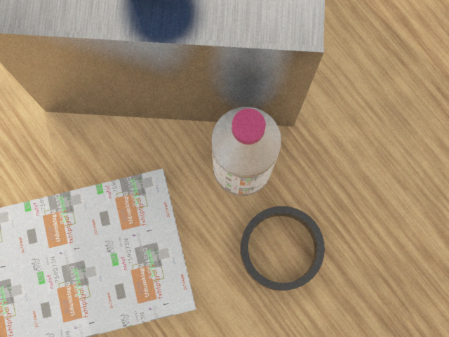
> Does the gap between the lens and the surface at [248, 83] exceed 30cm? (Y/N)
Y
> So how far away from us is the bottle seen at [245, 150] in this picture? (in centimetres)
60.3cm
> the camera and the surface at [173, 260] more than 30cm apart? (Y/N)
Y
